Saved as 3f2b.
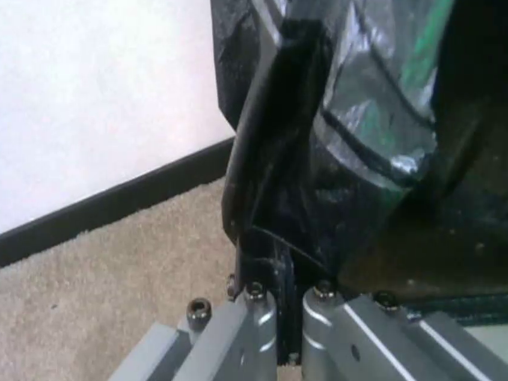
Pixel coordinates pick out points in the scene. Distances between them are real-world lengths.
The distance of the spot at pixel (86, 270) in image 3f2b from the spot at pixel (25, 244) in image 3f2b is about one hundred forty-one millimetres.
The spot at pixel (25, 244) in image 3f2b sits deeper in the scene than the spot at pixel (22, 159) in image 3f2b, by seventy-one millimetres.
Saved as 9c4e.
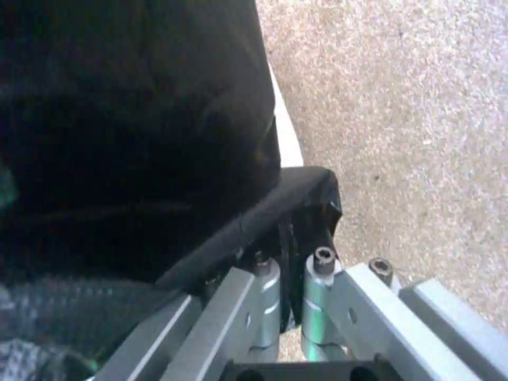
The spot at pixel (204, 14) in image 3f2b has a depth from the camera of three hundred ninety-three millimetres.
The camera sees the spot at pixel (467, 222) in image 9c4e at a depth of two hundred fifty-one millimetres.
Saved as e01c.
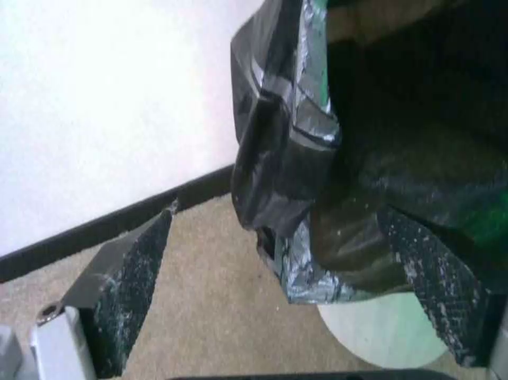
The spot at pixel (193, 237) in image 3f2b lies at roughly four hundred seventy-nine millimetres from the camera.
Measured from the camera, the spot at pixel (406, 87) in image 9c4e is two hundred eighty-five millimetres away.
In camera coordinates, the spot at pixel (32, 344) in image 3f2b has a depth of four hundred seventeen millimetres.
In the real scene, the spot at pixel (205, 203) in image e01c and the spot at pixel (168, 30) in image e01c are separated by three hundred one millimetres, point to point.
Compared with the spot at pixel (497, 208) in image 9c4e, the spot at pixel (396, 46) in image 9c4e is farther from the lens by fifty-one millimetres.
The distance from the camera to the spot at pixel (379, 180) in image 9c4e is two hundred eighty-five millimetres.
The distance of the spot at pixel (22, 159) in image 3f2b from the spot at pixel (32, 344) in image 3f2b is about two hundred seven millimetres.
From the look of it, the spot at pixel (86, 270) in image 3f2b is four hundred seventy-seven millimetres from the camera.
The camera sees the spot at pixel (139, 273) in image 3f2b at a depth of four hundred fifty-nine millimetres.
